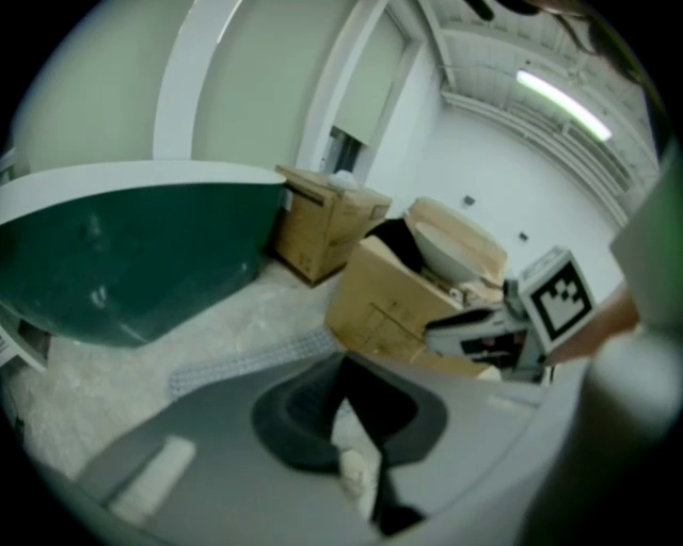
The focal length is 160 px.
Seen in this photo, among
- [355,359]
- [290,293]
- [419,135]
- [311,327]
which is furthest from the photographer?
[419,135]

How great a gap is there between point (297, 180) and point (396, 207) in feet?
8.599

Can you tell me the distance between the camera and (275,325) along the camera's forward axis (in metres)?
0.630

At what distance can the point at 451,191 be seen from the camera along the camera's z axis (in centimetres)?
230.1

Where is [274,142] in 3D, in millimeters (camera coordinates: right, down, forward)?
(-494, -950, 911)

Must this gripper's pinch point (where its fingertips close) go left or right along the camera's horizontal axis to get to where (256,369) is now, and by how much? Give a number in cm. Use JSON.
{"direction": "left", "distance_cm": 30.8}

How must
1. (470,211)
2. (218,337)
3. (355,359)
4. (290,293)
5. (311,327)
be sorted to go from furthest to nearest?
(470,211)
(290,293)
(311,327)
(218,337)
(355,359)

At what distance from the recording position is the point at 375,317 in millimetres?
498

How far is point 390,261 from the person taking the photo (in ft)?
1.379

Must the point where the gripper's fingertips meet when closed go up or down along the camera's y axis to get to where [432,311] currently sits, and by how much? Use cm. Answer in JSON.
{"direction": "down", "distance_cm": 4.7}

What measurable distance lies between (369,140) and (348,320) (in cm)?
195.3

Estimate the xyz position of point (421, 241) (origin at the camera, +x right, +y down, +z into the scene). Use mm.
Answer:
(238, -100, 459)

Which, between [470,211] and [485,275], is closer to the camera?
[485,275]

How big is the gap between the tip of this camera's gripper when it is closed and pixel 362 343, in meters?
0.524

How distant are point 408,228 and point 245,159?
1.129 metres

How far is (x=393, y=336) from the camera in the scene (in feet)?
1.578

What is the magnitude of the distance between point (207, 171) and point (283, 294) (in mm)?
753

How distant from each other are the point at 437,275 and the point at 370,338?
0.310 meters

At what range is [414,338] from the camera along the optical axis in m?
0.434

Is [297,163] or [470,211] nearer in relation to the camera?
[297,163]

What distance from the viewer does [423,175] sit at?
2.479 metres

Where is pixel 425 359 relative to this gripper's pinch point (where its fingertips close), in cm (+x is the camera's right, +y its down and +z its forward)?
(24.7, 21.6, 32.4)

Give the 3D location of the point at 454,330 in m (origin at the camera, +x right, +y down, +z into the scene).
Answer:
(0.127, 0.065, 0.157)

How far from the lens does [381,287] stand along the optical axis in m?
0.450

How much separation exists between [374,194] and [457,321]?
966mm

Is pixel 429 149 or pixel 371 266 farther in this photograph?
pixel 429 149

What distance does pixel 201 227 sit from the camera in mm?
345
